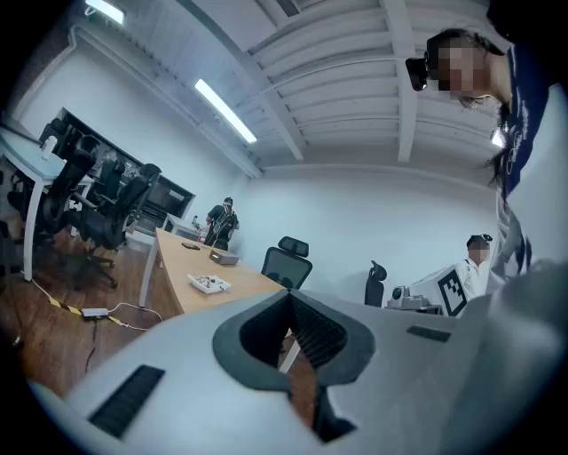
In this image, which is closer: the spot at pixel column 359, row 168 or the spot at pixel column 274, row 147? -> The spot at pixel column 359, row 168 is the nearer one.
Check whether the spot at pixel column 306, row 236 lies at a greater depth than the spot at pixel column 208, row 154. -> No.
What is the distance between the camera and the spot at pixel column 170, row 239? -> About 0.81 m from the camera.
How far from the spot at pixel column 314, row 133 is the spot at pixel column 306, row 236? -> About 1.78 m apart.
Give me the direct distance from the spot at pixel column 208, row 154 to the spot at pixel column 170, row 239. -> roughly 2.72 m
How far does the spot at pixel column 314, row 133 lie from the point of view of this shot? -> Roughly 2.04 m.
How far does the camera sit from the spot at pixel column 219, row 126? -> The spot at pixel column 219, row 126 sits about 2.14 m away.
